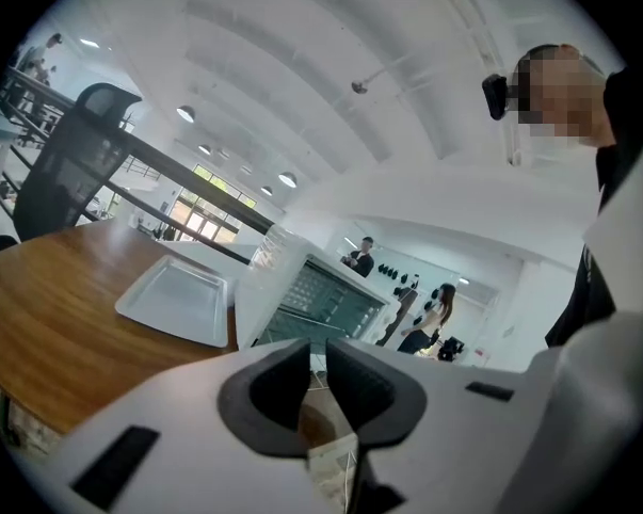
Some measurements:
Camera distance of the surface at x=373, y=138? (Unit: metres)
2.72
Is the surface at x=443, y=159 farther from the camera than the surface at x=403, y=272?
No
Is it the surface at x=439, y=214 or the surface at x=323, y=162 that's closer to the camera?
surface at x=439, y=214
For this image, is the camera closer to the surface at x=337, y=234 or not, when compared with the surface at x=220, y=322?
No
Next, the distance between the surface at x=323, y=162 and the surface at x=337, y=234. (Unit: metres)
2.18
